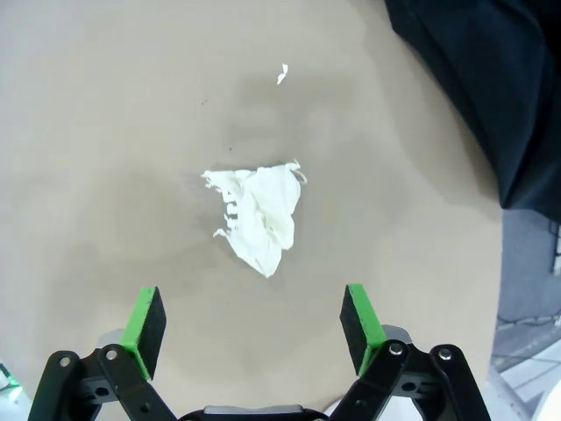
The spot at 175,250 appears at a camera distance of 24 centimetres.
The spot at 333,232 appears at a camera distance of 24 centimetres.
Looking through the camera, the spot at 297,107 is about 21 centimetres away.
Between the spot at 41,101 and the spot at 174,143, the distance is 13 centimetres.
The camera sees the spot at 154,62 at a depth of 20 centimetres.
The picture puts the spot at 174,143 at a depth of 22 centimetres.
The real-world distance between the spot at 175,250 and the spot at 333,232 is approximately 12 centimetres.
